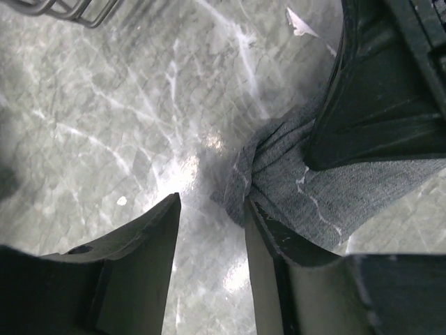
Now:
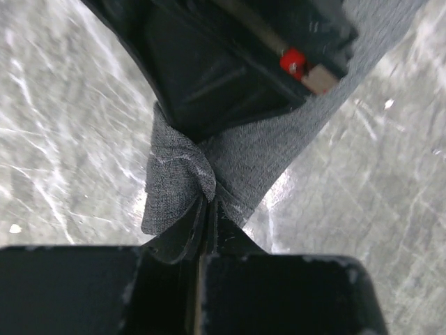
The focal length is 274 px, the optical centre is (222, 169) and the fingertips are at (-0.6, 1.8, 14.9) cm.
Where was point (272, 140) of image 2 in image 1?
[383, 180]
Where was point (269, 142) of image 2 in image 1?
[380, 180]
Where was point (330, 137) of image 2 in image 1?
[420, 190]
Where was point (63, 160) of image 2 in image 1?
[183, 152]
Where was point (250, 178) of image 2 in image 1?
[356, 207]
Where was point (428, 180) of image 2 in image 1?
out of view
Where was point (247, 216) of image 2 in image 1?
[342, 239]
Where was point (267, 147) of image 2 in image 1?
[377, 184]
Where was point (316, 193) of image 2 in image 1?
[395, 237]
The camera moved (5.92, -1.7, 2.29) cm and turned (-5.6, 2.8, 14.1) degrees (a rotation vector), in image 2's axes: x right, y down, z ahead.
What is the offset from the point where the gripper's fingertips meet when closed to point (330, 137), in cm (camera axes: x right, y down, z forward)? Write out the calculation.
In image 1: (420, 190)
Lens distortion: small
Without the rotation = (420, 190) rotated by (5.6, -2.8, -14.1) degrees = (397, 117)
Shift in x = 397 − 330 = 67 px
Pixels from centre = 397 − 222 = 175 px
Depth = (focal length × move right − pixels from centre × move ahead) ÷ shift = (274 × 5.92 − 175 × 2.29) ÷ 67 = (1622.08 − 400.75) ÷ 67 = 1221.33 ÷ 67 = 18.2 cm
Right of the camera = (x − centre x) × depth ÷ focal length = (330 − 222) × 18.2 ÷ 274 = 7.2 cm
Down from the camera = (y − centre y) × depth ÷ focal length = (137 − 169) × 18.2 ÷ 274 = -2.1 cm
From the fingertips = (right, down, depth) − fingertips = (7.2, -2.1, 18.2) − (-0.6, 1.8, 14.9) = (7.8, -3.9, 3.3) cm
Between the fingers? no
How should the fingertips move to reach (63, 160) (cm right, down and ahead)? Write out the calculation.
In image 1: (183, 152)
Lens distortion: small
Without the rotation = (183, 152) rotated by (5.6, -2.8, -14.1) degrees = (163, 137)
Shift in x = 163 − 63 = 100 px
Pixels from centre = 163 − 222 = -59 px
Depth = (focal length × move right − pixels from centre × move ahead) ÷ shift = (274 × 5.92 − (-59) × 2.29) ÷ 100 = (1622.08 − (-135.11)) ÷ 100 = 1757.19 ÷ 100 = 17.6 cm
Right of the camera = (x − centre x) × depth ÷ focal length = (63 − 222) × 17.6 ÷ 274 = -10.2 cm
Down from the camera = (y − centre y) × depth ÷ focal length = (160 − 169) × 17.6 ÷ 274 = -0.6 cm
From the fingertips = (right, down, depth) − fingertips = (-10.2, -0.6, 17.6) − (-0.6, 1.8, 14.9) = (-9.6, -2.4, 2.7) cm
Between the fingers? no
